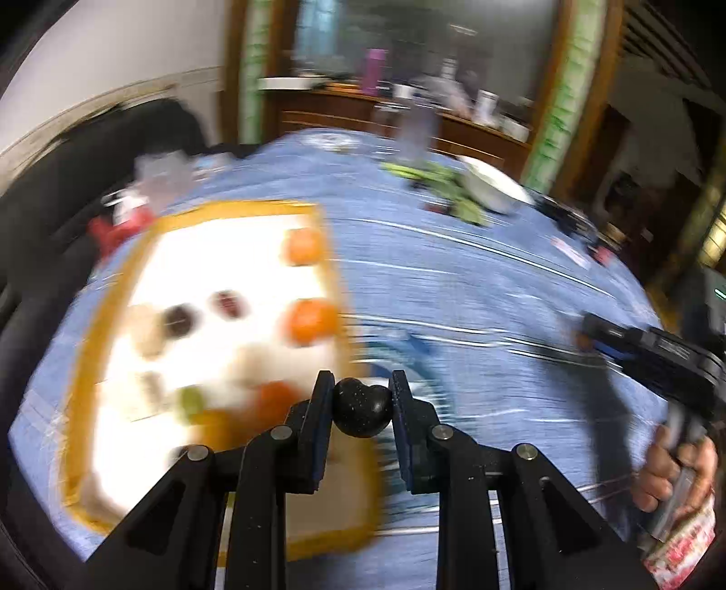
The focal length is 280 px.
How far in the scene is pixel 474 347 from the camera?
236 mm

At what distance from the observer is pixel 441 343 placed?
23.3cm

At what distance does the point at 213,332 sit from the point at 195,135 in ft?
4.082

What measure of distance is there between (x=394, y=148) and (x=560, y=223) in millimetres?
401

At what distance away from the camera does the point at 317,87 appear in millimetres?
913

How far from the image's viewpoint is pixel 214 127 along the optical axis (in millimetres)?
1226

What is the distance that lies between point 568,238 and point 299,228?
22.11 inches

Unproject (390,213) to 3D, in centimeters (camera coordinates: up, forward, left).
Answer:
(12.4, 36.0, -3.9)

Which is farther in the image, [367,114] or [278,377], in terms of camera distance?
[367,114]

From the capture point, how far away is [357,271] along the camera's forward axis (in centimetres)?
27.8

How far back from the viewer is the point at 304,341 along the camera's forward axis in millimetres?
198

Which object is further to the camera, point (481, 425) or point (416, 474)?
point (481, 425)

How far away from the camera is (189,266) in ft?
0.789

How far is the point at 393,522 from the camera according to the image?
5.21 inches

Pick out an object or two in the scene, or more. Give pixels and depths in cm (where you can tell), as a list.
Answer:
- dark plum [363,407]: 10.2 cm
- yellow-rimmed tray [113,291]

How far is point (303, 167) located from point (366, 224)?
20.3 cm

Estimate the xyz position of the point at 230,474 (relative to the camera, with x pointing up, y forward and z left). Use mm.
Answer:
(-48, 62, 37)

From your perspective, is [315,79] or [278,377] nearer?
[278,377]
